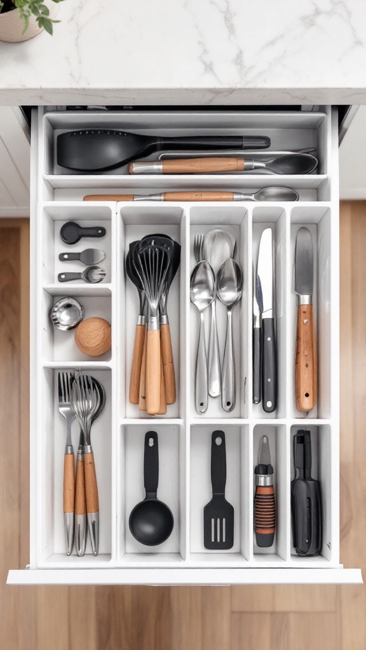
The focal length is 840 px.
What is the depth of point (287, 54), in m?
0.874
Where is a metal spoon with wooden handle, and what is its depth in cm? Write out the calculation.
Pixel: (205, 195)
Edges: (84, 197), (297, 193)
Span in the image = √((297 − 84)² + (197 − 193)²) = 213 px
Real span ≈ 24.7 cm
Distance from the camera = focal length × real span / span in the image = 840 × 24.7 / 213 = 97.4 cm
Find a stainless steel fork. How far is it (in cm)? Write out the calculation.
Pixel: (68, 457)
Edges: (64, 372), (70, 554)
Span in the image = √((70 − 64)² + (554 − 372)²) = 182 px
Real span ≈ 21.2 cm
Distance from the camera = focal length × real span / span in the image = 840 × 21.2 / 182 = 97.8 cm
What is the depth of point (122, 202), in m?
0.946
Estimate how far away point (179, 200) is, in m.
0.966
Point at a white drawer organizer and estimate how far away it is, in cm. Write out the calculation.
Pixel: (183, 328)
Edges: (177, 581), (193, 110)
Span in the image = √((193 − 177)² + (581 − 110)²) = 471 px
Real span ≈ 54.2 cm
Distance from the camera = focal length × real span / span in the image = 840 × 54.2 / 471 = 96.7 cm
